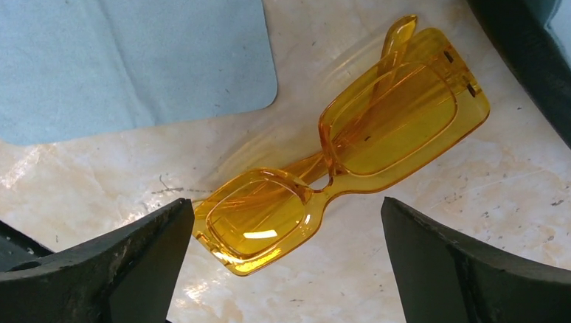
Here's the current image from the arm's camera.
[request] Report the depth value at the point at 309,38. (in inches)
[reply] Roughly 5.1 in from the viewpoint.
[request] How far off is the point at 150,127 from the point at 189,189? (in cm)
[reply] That's roughly 3.9 cm.
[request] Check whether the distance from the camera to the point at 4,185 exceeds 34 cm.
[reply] No.
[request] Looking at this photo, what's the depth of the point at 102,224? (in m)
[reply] Approximately 0.185 m.
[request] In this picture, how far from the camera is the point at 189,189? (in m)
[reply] 0.171 m or so.
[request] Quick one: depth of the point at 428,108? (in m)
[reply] Depth: 0.131 m.
